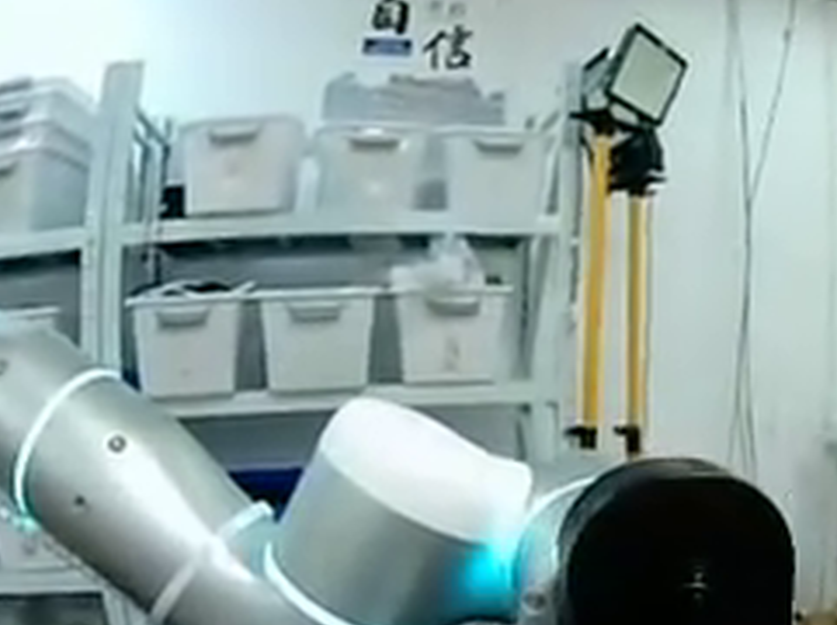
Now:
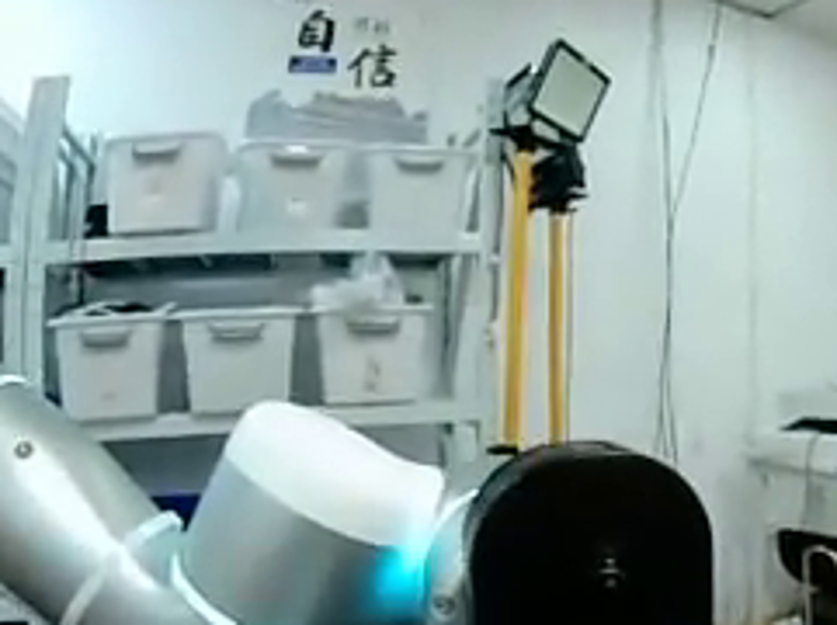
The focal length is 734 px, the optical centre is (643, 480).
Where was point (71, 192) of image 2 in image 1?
[146, 173]
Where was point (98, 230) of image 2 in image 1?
[175, 211]
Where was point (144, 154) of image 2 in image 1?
[220, 137]
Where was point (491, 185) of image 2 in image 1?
[569, 168]
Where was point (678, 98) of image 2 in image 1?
[756, 81]
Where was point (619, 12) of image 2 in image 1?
out of view
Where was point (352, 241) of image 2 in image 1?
[431, 222]
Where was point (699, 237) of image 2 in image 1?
[778, 221]
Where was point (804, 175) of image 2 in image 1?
out of view
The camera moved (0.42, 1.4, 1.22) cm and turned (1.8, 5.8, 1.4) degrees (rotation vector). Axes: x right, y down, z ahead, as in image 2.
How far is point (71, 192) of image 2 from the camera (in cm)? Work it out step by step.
Match in image 1: (146, 173)
Lens distortion: too large to triangulate
Estimated depth ≈ 144.0 cm
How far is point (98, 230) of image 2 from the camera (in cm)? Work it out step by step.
Match in image 1: (175, 211)
Lens distortion: too large to triangulate
Estimated depth ≈ 142.3 cm
